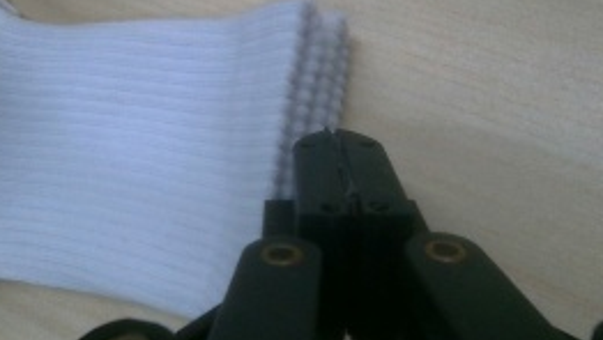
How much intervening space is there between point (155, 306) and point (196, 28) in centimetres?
7.2

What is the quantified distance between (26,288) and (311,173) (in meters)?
0.108

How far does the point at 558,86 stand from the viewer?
0.364 feet

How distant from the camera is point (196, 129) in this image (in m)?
0.130

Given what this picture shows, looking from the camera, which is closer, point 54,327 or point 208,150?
point 208,150

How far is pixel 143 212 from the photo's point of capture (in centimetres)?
13.1

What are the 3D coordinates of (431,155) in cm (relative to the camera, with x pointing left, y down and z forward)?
(-3.0, -0.4, 11.8)

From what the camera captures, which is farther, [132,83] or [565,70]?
[132,83]

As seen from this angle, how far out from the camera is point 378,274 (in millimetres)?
75

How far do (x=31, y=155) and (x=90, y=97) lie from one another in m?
0.024

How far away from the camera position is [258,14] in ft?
0.415

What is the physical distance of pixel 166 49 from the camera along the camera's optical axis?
13.4cm

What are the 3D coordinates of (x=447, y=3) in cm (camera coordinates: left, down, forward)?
(-3.5, -4.0, 11.9)

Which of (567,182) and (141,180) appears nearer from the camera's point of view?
(567,182)

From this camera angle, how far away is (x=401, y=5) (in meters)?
0.122

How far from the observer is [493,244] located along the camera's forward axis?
11.3cm

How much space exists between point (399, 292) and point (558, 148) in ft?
0.197

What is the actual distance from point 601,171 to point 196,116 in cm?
9.6

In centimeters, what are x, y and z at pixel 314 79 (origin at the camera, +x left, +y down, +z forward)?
(-0.3, -1.9, 10.5)

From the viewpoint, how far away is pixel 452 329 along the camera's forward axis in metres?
0.056

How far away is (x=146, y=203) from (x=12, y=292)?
55 mm
